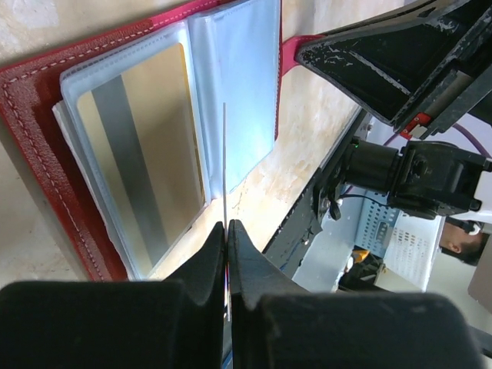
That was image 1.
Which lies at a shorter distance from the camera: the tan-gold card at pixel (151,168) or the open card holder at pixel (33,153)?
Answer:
The open card holder.
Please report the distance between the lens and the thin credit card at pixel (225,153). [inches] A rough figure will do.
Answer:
7 in.
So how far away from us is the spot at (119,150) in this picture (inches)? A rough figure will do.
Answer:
4 in.
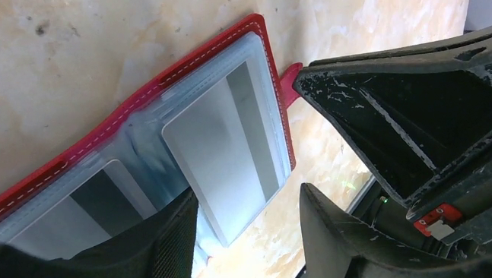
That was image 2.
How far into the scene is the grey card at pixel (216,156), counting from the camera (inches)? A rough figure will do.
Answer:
6 in.
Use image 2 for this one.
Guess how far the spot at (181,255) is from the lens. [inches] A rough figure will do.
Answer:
4 in.
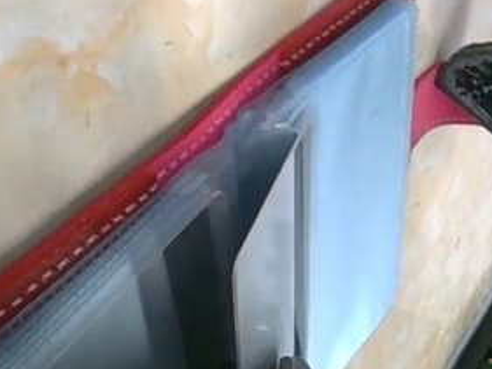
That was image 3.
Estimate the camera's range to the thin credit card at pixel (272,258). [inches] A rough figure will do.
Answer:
6 in.
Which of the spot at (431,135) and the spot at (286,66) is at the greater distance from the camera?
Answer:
The spot at (431,135).
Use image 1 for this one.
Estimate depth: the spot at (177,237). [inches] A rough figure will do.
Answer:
6 in.
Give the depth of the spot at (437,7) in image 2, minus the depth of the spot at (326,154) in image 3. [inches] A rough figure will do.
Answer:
6 in.
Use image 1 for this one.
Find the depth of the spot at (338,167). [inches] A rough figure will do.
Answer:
17 in.
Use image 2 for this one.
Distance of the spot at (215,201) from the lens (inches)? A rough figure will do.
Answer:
6 in.
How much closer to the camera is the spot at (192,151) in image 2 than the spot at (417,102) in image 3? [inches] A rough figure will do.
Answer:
4 in.
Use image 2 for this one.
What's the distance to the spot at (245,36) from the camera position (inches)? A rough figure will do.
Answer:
6 in.
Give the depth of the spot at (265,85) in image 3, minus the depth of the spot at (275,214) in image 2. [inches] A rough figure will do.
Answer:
-3 in.
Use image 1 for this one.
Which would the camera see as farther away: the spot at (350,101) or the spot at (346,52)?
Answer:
The spot at (350,101).
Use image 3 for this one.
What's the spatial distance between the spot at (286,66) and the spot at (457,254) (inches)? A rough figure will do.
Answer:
8 in.
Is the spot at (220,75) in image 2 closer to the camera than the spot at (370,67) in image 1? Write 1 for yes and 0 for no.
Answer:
1
